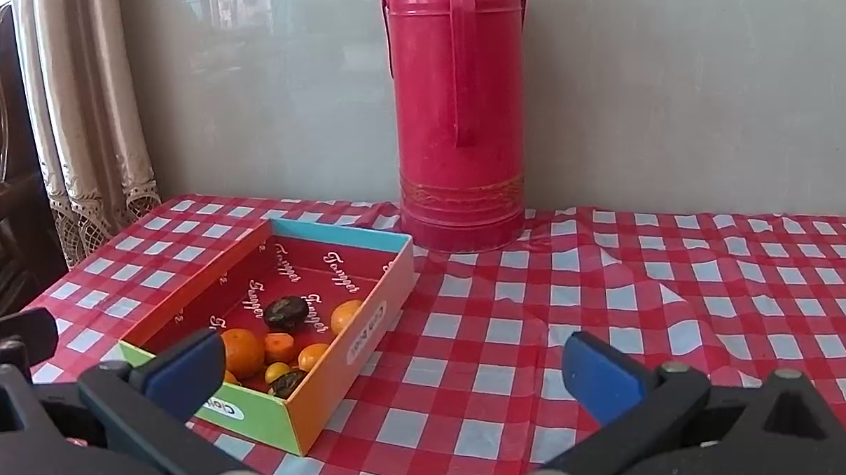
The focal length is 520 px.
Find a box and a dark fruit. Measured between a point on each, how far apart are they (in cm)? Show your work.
Box: at (321, 263), depth ~ 56.6 cm
Dark fruit: at (286, 313), depth ~ 45.9 cm
Gap across the image ~ 4.0 cm
Depth gap = 56.6 - 45.9 = 10.7 cm
Straight-line distance = sqrt(gap across the image**2 + depth gap**2) = sqrt(4.0**2 + 10.7**2) = 11.4 cm
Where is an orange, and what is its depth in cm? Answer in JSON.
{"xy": [242, 348], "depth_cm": 40.4}
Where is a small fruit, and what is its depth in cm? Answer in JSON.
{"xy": [281, 348], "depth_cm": 42.7}
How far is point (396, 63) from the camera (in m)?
0.555
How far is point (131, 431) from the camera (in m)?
0.065
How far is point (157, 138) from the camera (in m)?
0.845
